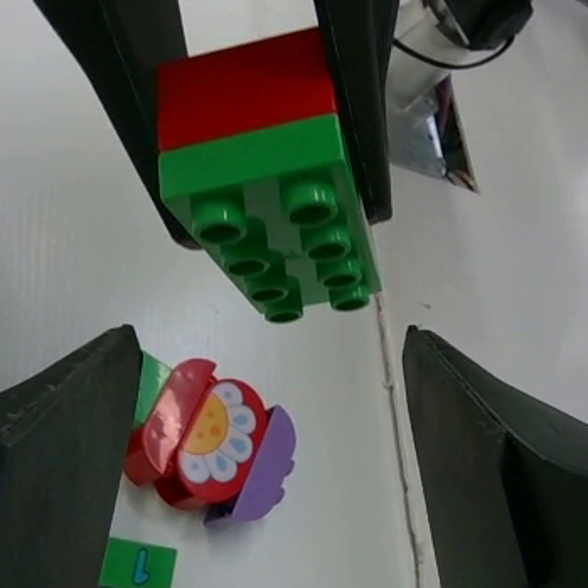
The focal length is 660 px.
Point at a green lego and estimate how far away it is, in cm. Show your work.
Location: (267, 197)
Endpoints: (200, 244), (361, 207)
Size in pixels = √((361 − 200)² + (244 − 207)²) = 165 px
Real size ≈ 2.9 cm
Depth = focal length × real size ÷ size in pixels = 660 × 2.9 ÷ 165 = 11.6 cm
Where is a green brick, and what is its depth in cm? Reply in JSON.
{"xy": [135, 566], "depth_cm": 27.7}
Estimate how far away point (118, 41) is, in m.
0.11
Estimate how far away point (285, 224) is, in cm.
11.9
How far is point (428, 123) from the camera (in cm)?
58.7
